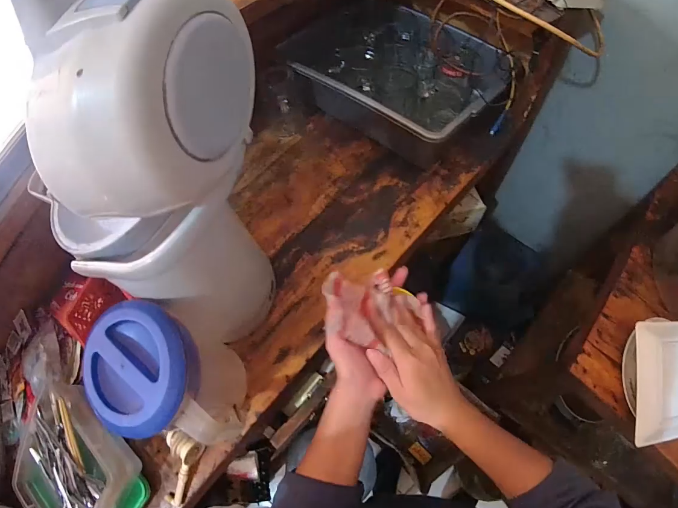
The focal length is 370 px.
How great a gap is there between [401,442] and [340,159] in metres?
0.989

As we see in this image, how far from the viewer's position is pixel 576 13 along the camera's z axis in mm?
447

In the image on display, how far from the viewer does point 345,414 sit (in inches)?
14.55

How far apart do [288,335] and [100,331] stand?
11.08 inches

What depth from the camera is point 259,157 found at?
667mm

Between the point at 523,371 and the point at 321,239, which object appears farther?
the point at 523,371

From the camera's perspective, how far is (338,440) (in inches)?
14.28

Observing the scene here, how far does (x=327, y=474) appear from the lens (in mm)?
350

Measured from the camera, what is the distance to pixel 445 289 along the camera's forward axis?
1.399m

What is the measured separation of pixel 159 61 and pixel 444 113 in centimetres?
58.5

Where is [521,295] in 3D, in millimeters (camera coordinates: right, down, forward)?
(623, 135, 1157)

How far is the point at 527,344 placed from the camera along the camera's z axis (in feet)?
3.125

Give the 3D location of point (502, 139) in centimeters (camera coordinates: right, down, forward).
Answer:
(30.8, -23.2, 64.7)

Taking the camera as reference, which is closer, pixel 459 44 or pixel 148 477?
pixel 148 477

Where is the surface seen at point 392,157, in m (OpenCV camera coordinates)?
(0.091, -0.172, 0.638)

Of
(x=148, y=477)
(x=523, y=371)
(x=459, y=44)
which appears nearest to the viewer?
(x=148, y=477)

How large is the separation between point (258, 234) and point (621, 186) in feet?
2.669

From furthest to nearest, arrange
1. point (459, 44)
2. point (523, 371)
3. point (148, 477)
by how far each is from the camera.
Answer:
point (523, 371) > point (459, 44) > point (148, 477)

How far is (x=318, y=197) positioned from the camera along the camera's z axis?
0.619 metres

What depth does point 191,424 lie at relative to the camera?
300 millimetres

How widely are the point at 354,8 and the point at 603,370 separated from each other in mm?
902

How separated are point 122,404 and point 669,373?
716 mm
